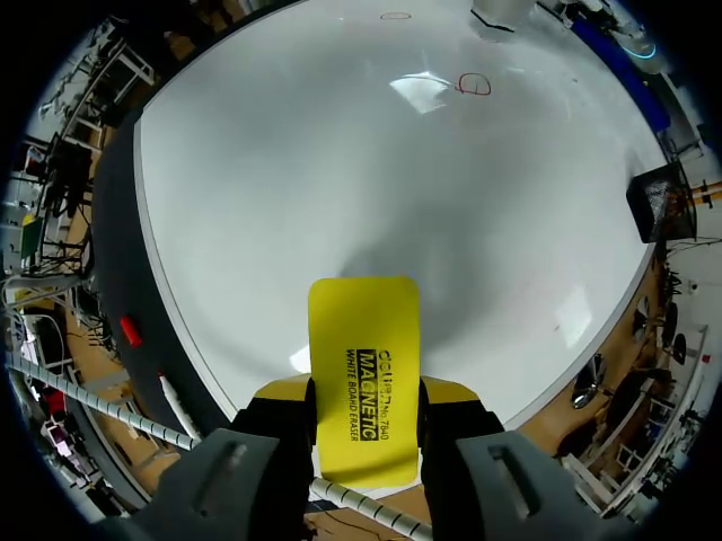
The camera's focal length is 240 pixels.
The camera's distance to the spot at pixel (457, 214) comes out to 149 mm.
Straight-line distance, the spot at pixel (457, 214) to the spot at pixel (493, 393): 138 mm.
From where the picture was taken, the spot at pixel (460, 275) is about 149 mm away.
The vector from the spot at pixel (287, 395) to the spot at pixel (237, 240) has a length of 126 mm.
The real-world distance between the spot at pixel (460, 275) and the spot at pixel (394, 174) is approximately 82 mm.
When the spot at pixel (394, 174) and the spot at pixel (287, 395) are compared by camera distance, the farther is the spot at pixel (394, 174).
